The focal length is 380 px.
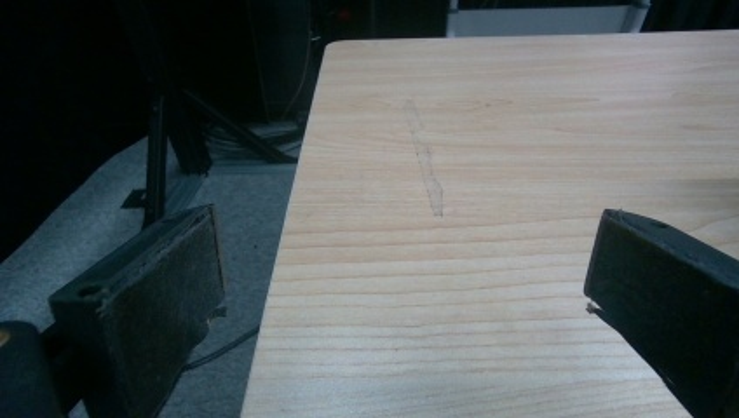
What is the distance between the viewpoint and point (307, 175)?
0.767 ft

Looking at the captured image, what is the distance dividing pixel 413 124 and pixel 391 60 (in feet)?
0.498

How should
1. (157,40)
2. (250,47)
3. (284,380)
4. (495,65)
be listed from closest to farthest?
1. (284,380)
2. (495,65)
3. (157,40)
4. (250,47)

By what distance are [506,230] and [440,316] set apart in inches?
2.52

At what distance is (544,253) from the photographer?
17.8 cm

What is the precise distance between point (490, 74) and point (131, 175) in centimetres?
130.1

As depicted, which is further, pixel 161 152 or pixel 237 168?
pixel 237 168

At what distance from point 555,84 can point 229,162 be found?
4.008 ft

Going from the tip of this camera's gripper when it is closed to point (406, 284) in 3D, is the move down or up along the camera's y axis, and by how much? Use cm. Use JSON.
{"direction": "down", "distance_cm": 2.6}

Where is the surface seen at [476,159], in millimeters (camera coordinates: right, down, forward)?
(69, -32, 243)

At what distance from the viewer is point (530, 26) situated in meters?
0.965

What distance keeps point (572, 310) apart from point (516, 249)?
3.7cm

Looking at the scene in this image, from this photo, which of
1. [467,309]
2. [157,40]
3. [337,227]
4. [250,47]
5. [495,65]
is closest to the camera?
[467,309]

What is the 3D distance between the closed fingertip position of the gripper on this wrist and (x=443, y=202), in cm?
10.2

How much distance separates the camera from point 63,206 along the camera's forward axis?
1.151 meters

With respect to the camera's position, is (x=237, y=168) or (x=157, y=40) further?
(x=237, y=168)

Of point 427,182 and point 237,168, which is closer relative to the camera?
point 427,182

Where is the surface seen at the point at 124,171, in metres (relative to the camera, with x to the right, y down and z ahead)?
(-0.841, -0.130, 1.289)

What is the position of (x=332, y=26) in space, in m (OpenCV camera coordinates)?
(-0.127, -0.615, 1.271)

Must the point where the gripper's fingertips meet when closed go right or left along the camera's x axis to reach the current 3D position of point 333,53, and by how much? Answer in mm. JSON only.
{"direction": "left", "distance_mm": 50}

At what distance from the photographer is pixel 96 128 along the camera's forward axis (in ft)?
3.946

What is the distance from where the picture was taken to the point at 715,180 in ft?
0.719

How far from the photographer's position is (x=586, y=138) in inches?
10.27

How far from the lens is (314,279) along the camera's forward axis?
0.170m

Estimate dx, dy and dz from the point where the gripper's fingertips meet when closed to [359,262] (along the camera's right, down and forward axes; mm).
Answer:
(-14, 17, 64)

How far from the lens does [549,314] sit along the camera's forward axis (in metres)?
0.152

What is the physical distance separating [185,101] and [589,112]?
3.633 feet
